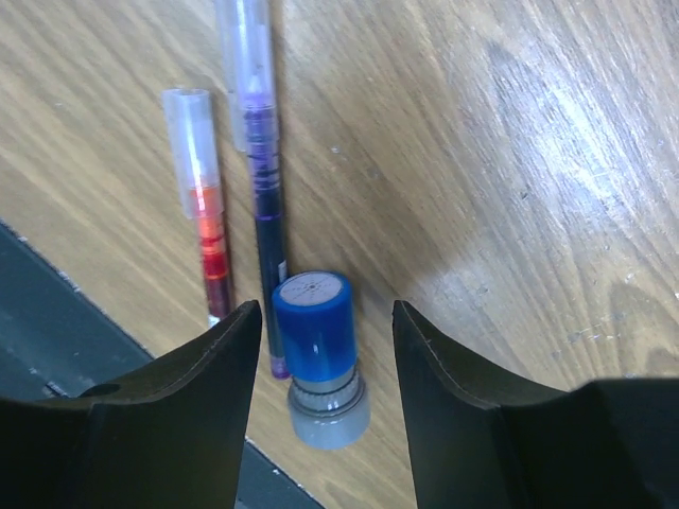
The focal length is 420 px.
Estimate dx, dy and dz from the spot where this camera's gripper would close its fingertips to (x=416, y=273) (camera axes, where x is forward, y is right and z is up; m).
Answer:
(0.002, 0.033, 0.014)

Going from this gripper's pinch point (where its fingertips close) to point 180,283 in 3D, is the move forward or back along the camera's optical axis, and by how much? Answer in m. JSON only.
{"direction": "forward", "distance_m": 0.021}

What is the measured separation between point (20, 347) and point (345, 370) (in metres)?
0.172

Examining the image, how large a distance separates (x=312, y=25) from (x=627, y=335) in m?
0.150

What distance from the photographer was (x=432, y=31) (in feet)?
0.365

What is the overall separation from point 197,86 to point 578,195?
0.123 metres

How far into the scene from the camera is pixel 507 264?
14.3 cm

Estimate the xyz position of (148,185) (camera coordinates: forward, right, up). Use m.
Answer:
(0.149, -0.070, 0.026)

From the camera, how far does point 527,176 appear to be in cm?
12.7

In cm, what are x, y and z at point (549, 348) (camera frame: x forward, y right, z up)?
(15.9, 7.9, -3.5)

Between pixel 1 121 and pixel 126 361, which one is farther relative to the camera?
pixel 126 361

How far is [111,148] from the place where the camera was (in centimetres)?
14.3

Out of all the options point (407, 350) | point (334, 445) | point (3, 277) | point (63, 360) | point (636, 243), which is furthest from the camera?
point (63, 360)

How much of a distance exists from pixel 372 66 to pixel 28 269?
17.0cm

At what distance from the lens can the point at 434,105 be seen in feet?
0.396

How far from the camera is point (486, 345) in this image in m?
0.163

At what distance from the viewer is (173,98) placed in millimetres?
126

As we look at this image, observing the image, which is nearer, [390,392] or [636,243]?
[636,243]

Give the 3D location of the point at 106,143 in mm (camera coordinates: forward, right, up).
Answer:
(143, -81, 39)

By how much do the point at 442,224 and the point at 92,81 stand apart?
0.123 metres

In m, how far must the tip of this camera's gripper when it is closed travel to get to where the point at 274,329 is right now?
0.029

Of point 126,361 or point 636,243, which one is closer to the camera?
point 636,243

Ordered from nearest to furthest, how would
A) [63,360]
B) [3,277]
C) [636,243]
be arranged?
[636,243]
[3,277]
[63,360]

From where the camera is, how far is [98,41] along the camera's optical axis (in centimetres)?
12.6

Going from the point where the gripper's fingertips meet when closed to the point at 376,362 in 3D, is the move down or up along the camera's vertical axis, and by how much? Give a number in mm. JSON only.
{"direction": "down", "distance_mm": 25}

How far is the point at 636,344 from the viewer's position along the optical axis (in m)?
0.152

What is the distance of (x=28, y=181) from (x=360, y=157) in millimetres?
127
